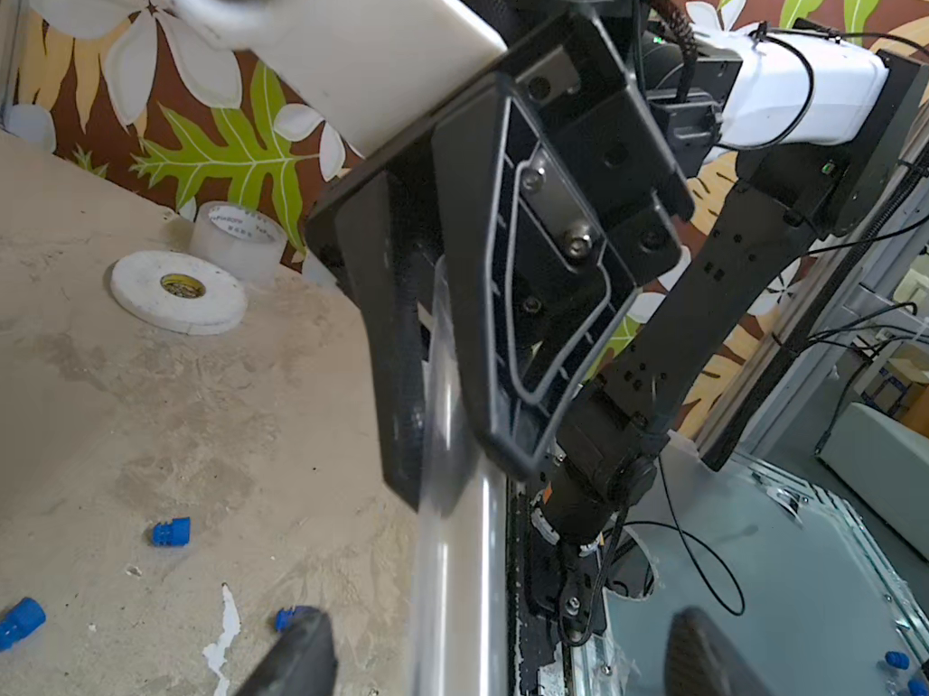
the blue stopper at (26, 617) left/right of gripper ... left
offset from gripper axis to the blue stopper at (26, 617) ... left: 24.2 centimeters / down: 18.7 centimeters
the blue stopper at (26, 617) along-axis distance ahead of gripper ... 14.6 centimeters
